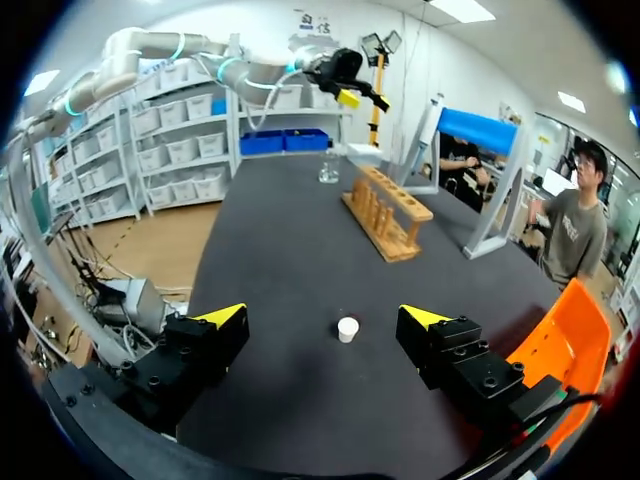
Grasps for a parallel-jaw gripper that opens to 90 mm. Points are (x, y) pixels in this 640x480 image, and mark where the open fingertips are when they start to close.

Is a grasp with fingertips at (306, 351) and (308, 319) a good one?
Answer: No

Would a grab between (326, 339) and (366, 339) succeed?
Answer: Yes

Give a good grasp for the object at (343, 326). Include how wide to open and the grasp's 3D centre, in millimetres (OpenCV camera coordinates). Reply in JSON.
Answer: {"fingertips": [[327, 330], [364, 338]], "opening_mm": 42, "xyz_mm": [25, 112, 217]}

